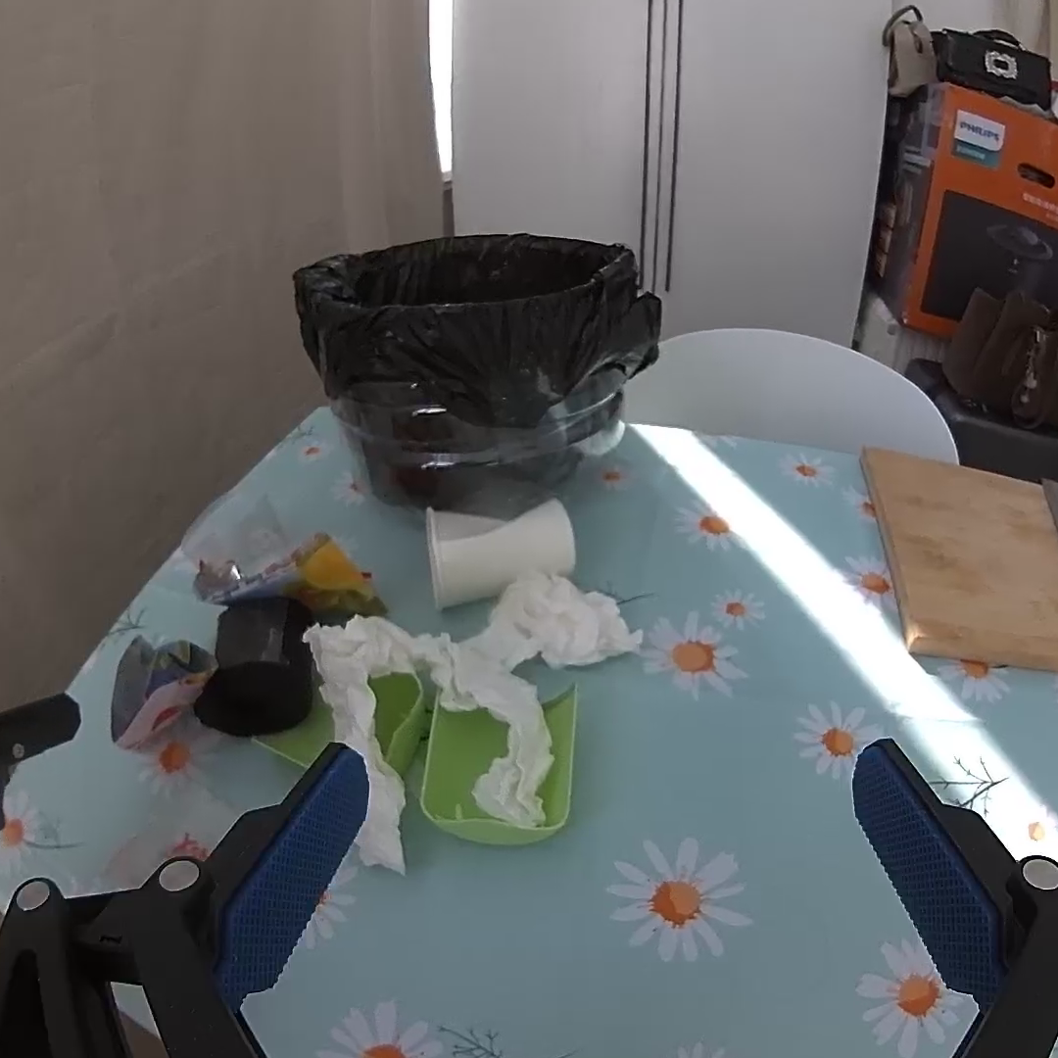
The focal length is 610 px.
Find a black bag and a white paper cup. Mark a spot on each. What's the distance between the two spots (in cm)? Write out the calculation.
Black bag: pixel (476, 369), depth ≈ 33.7 cm
White paper cup: pixel (502, 551), depth ≈ 35.9 cm
Difference across the image ≈ 10.8 cm
Depth difference = 35.9 - 33.7 = 2.2 cm
Total distance = sqrt(difference across the image^2 + depth difference^2) = sqrt(10.8^2 + 2.2^2) = 11.0 cm
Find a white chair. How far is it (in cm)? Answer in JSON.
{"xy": [799, 388], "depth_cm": 61.4}
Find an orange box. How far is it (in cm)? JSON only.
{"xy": [1006, 212], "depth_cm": 78.2}
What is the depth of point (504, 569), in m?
0.364
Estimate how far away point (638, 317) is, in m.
0.369
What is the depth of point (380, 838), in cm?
24.3
